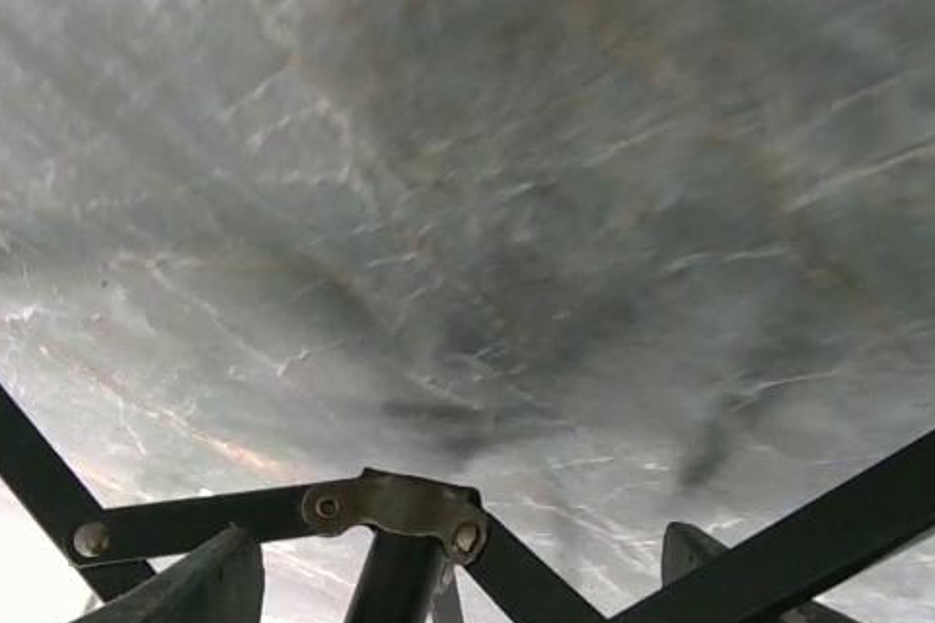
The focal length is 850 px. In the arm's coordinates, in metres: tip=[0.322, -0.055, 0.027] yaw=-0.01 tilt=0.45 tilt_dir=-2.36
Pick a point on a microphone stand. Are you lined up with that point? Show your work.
Microphone stand: pixel (392, 514)
Going straight down, the gripper lands at: (459, 536)
Offset right in the image ≈ -0.012 m
Offset up in the image ≈ 0.003 m
Image right, in the arm's axes = (cos(yaw), sin(yaw)) = (cos(-0.01), sin(-0.01)) = (1.000, -0.010)
Image up, in the arm's axes = (-sin(yaw), cos(yaw)) = (0.010, 1.000)
Move = offset right * image right + offset up * image up = -0.012 * (1.000, -0.010) + 0.003 * (0.010, 1.000) = (-0.012, 0.003) m
Goal = tip + move = (0.322, -0.055) + (-0.012, 0.003) = (0.310, -0.052) m
Length of the move = sqrt((-0.012)^2 + 0.003^2) = 0.012 m
Lined up (within 0.02 m)? 0.012 < 0.02, so yes
